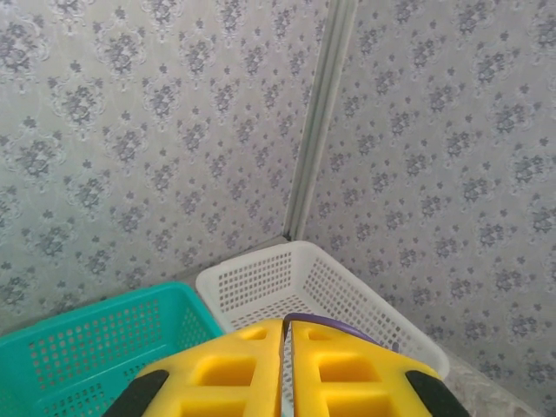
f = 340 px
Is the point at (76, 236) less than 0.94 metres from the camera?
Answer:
Yep.
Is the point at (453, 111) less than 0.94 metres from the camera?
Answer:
Yep.
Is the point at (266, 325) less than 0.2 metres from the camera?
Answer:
Yep.
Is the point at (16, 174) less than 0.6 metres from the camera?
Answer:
Yep.
